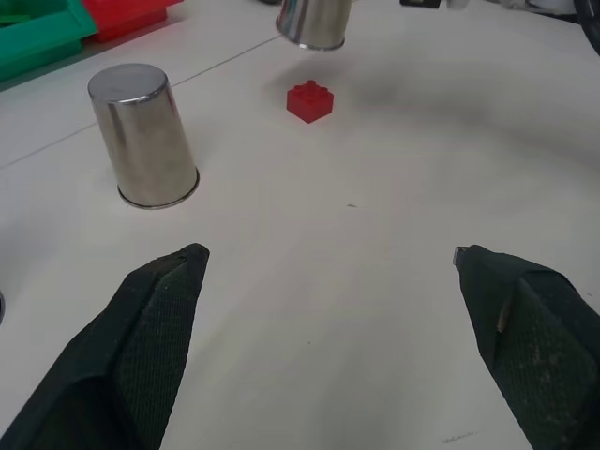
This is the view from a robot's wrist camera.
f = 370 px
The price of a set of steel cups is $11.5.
Which of these two is further from the camera: the point at (x=277, y=329), the point at (x=134, y=384)?
=> The point at (x=277, y=329).
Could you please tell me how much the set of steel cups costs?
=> The set of steel cups costs $11.5.
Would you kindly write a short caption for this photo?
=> A robot gripper's view of a tabletop with shiny metal cups and a small toy brick.
From where this photo was taken, how far away is the block at (x=309, y=101) in mm? A rough figure will do.
=> 339 millimetres.
Work out how far the point at (x=172, y=349) is from the camera's viewpoint. Measure in mm. A rough figure will do.
=> 77 millimetres.
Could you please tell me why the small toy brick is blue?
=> It isn't blue; it's red.
Which is farther from the spot the photo was taken from, the point at (x=494, y=339) or the point at (x=571, y=428)?
=> The point at (x=494, y=339).
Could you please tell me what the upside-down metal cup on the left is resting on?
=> The metal cup is resting on a white table.
